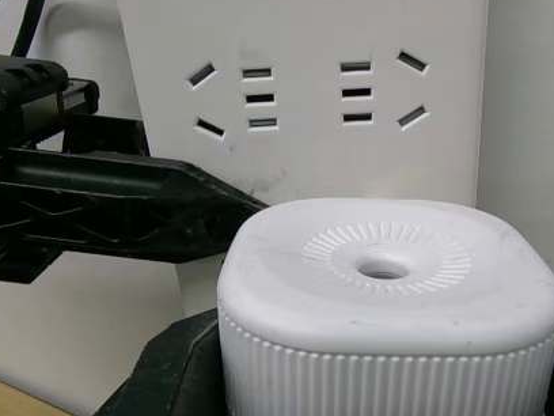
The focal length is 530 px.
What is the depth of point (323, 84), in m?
0.128
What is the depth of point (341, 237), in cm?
10.6
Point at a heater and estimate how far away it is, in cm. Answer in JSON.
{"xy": [391, 360], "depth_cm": 7.1}
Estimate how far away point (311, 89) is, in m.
0.128
